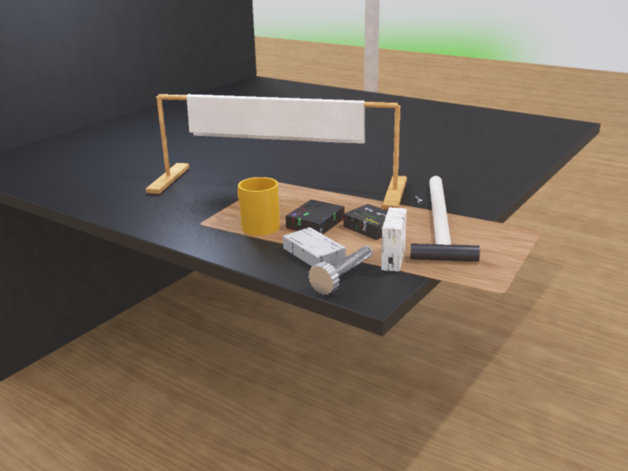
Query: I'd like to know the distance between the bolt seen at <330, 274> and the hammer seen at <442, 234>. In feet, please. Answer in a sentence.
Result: The direct distance between the bolt seen at <330, 274> and the hammer seen at <442, 234> works out to 0.8 feet.
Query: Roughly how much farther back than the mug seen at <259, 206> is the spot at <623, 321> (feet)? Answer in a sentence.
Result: Depth-wise, the spot at <623, 321> exceeds the mug seen at <259, 206> by 2.8 feet.
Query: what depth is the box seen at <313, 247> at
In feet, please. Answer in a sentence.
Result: The box seen at <313, 247> has a depth from the camera of 3.7 feet.
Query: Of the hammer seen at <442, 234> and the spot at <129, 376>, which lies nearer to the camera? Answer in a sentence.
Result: Of the spot at <129, 376> and the hammer seen at <442, 234>, the one nearer the lens is the hammer seen at <442, 234>.
